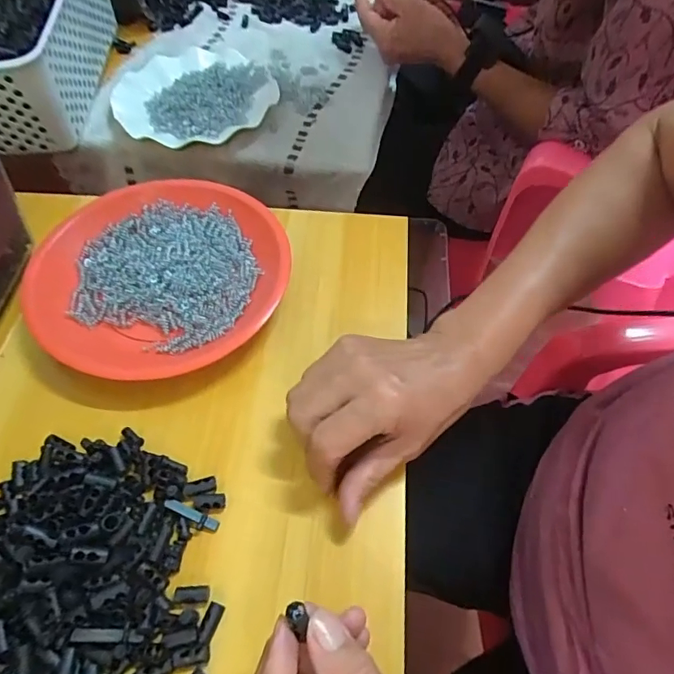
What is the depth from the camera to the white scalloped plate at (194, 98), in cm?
60.1
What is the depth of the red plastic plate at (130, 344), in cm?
40.2
